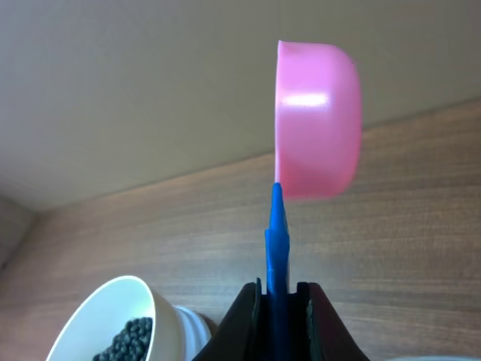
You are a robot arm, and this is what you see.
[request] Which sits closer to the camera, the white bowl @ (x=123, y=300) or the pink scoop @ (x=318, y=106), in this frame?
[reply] pink scoop
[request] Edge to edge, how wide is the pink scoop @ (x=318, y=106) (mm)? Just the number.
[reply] 37
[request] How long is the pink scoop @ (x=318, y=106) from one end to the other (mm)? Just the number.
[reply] 71
